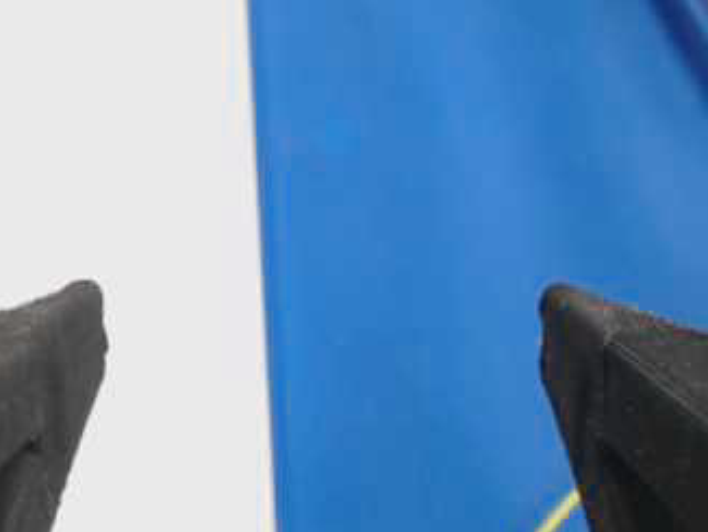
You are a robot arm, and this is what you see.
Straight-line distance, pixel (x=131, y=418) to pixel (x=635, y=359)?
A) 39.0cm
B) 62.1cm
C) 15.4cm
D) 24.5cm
D)
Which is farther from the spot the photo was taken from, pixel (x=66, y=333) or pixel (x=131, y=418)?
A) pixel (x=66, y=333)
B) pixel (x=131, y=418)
B)
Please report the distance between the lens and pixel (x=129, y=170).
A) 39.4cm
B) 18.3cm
A)
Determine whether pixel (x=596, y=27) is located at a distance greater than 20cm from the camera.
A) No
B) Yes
B)
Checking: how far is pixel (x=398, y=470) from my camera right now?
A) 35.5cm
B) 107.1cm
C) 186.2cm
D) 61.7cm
A)
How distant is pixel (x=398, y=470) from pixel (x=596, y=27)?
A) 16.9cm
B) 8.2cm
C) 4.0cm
A)
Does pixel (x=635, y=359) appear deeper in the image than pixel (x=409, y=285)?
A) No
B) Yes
A)
